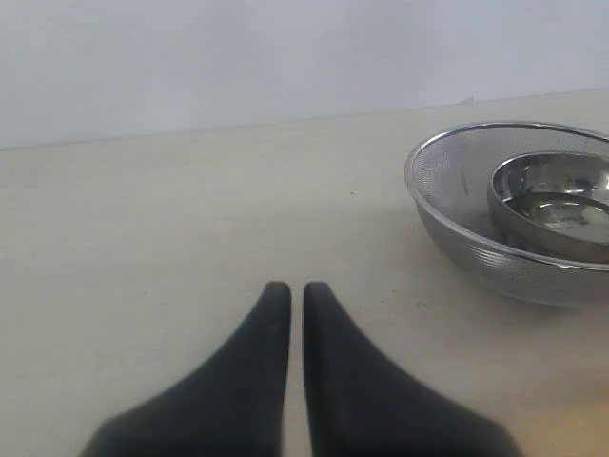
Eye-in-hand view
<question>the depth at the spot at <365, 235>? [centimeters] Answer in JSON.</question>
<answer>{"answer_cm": 43.4}</answer>
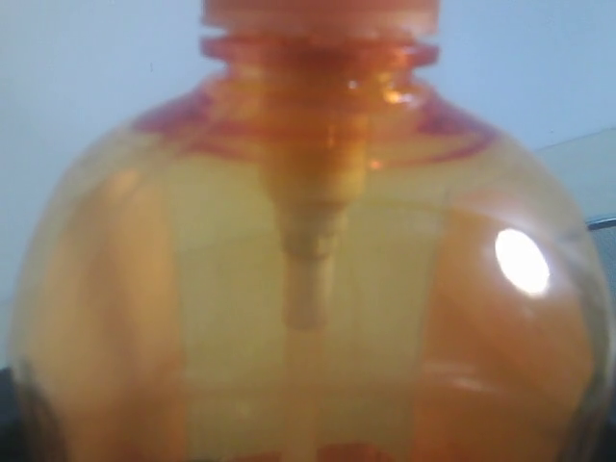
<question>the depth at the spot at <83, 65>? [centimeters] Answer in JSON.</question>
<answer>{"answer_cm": 38.2}</answer>
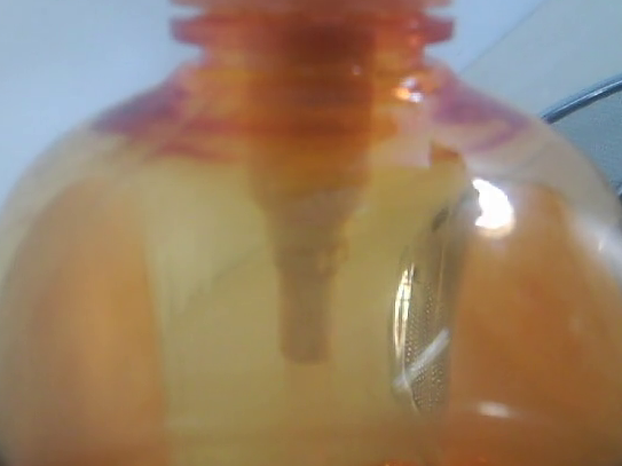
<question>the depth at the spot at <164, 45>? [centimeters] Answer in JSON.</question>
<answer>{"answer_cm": 39.5}</answer>
